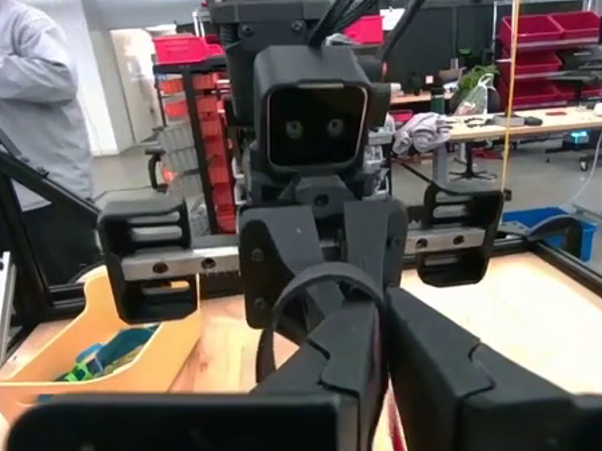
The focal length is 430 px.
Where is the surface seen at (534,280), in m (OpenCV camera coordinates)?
(0.313, 0.074, 0.553)

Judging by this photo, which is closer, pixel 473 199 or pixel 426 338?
pixel 426 338

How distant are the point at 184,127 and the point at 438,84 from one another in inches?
92.60

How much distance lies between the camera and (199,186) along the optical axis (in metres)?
2.628

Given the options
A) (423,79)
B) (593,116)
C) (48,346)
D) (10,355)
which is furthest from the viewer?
(423,79)

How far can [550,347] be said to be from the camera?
0.424 m

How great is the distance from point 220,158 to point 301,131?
2.349 m

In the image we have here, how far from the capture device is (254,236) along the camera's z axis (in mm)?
174

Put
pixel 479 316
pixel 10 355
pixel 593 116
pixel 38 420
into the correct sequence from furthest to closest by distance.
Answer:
pixel 593 116
pixel 10 355
pixel 479 316
pixel 38 420

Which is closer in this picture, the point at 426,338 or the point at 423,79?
the point at 426,338

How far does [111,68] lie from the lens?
17.013ft

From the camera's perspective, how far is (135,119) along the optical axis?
543.7 centimetres

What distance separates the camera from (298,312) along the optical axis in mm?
163

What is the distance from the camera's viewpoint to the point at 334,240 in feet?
0.644

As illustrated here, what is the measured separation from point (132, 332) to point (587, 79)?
4.002 m

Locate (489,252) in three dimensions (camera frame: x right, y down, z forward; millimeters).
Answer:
(98, 14, 217)

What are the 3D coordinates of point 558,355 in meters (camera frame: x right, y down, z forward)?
(0.259, 0.131, 0.412)

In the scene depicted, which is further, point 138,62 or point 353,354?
point 138,62

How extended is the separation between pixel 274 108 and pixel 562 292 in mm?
495

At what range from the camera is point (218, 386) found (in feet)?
1.430

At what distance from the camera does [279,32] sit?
22.5 cm

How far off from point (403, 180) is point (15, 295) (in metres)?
3.163

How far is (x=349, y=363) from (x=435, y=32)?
4.406m
